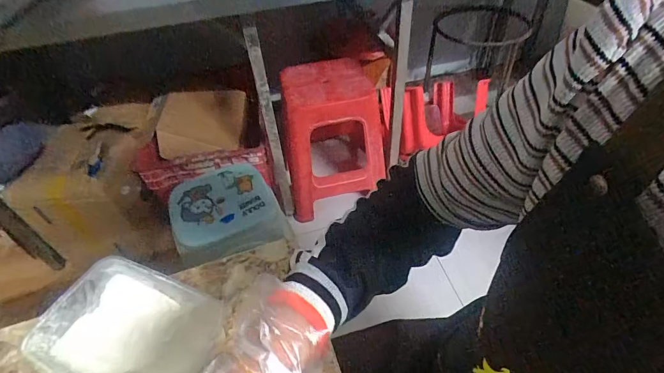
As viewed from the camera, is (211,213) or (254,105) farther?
(254,105)

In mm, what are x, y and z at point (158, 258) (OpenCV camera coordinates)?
(-568, 237, 1174)

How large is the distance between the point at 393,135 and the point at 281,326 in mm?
996

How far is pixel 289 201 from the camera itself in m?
1.234

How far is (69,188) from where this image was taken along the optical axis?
0.957 metres

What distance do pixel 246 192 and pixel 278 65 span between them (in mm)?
413

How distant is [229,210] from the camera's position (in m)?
0.922

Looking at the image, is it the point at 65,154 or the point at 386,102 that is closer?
the point at 65,154

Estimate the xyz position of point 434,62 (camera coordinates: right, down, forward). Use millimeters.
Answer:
(483, -585, 1694)

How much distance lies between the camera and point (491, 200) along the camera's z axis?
0.305 m

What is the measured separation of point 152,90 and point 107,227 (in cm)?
44.9

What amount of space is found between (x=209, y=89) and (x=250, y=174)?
16.74 inches

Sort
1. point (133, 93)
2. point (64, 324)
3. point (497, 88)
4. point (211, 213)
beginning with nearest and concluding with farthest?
point (64, 324) → point (211, 213) → point (133, 93) → point (497, 88)

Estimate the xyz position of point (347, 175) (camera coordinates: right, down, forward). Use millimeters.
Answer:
(48, -34, 1153)

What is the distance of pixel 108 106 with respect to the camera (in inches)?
48.39

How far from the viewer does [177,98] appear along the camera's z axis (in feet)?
4.094

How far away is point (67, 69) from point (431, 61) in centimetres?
140.3

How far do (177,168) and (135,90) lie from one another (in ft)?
1.031

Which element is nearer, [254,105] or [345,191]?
[345,191]

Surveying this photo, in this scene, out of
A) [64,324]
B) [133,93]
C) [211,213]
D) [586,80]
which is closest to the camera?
[586,80]

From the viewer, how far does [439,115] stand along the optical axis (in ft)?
4.482

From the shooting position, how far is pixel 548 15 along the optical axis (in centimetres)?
154.2

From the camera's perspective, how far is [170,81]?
3.680ft
